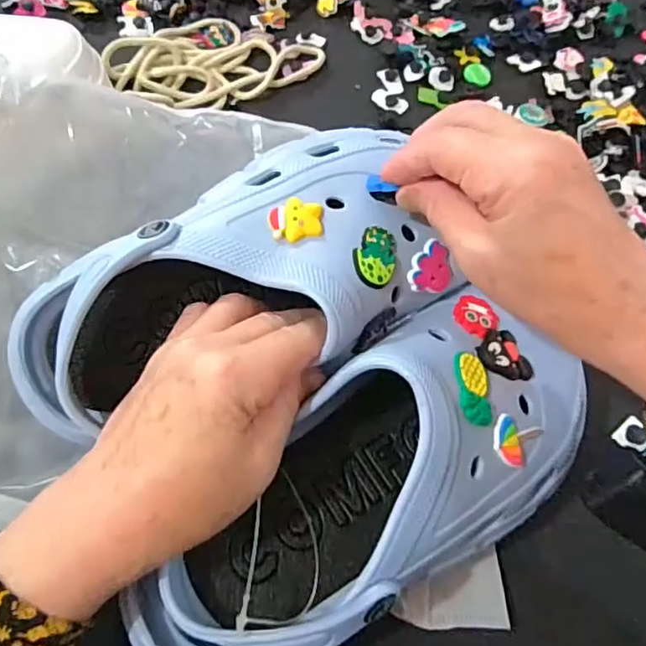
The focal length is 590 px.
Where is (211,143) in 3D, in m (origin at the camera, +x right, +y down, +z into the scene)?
(-0.077, -0.124, 0.393)

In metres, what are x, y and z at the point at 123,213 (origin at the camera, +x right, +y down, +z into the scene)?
(-0.141, -0.078, 0.402)

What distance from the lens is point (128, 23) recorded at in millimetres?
499

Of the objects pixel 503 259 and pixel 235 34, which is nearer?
pixel 503 259

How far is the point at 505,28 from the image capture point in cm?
55.4

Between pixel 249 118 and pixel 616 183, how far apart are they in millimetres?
287

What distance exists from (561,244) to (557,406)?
0.109 metres

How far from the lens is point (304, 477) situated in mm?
292

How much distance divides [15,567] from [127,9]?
0.480 metres

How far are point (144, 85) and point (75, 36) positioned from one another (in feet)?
0.269

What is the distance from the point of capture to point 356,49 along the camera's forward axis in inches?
20.38

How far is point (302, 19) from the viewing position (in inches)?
21.01

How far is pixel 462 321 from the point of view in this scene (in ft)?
0.985

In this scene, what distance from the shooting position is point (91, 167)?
1.263ft

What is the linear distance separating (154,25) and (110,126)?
0.179 m

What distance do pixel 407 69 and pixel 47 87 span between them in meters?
0.304

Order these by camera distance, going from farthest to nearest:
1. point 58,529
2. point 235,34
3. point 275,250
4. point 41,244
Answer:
point 235,34
point 41,244
point 275,250
point 58,529

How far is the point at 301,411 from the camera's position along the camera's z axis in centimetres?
26.6

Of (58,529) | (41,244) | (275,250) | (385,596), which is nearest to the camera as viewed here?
(58,529)

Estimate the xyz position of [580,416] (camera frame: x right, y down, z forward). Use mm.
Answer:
(128, 45, 313)

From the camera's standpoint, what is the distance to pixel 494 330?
0.299m
